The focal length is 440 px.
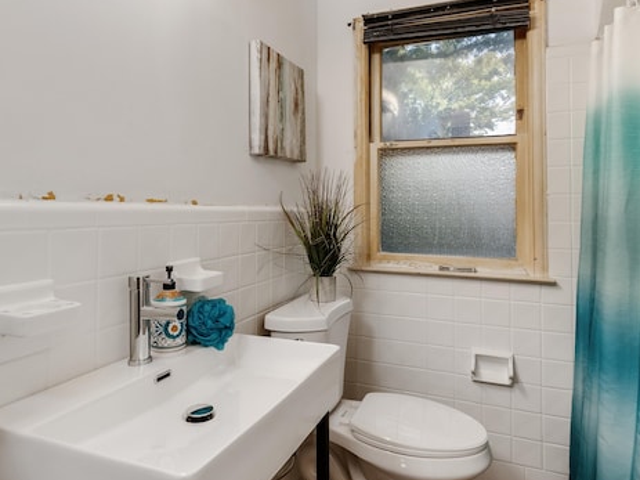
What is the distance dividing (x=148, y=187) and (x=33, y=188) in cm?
30

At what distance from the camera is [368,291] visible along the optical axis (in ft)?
6.81

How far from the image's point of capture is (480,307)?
190 cm

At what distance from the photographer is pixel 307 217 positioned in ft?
6.19

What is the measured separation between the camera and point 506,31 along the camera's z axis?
189 cm

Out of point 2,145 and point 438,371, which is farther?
point 438,371

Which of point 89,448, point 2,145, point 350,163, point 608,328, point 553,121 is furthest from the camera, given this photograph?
point 350,163

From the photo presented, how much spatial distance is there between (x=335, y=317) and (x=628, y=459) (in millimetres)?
958

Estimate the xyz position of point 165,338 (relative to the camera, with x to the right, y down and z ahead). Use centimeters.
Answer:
(-38, 24, 106)

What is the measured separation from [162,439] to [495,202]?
1.65 m

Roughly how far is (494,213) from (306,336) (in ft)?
3.39

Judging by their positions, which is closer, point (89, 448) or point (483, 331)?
point (89, 448)

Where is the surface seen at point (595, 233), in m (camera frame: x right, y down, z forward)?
(0.96, -0.03, 1.58)

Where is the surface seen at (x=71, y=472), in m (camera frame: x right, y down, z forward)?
(-0.36, 0.33, 0.62)

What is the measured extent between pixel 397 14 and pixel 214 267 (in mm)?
1457

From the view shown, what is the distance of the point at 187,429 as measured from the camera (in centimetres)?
88

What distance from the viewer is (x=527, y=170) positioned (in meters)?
1.89

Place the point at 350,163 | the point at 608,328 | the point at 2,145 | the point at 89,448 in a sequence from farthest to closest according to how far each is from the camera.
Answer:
the point at 350,163
the point at 608,328
the point at 2,145
the point at 89,448

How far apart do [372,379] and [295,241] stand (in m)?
0.76

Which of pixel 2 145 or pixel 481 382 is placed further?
pixel 481 382

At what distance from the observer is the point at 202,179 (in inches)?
50.9

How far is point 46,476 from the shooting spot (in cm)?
64

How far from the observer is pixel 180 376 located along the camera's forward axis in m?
1.03
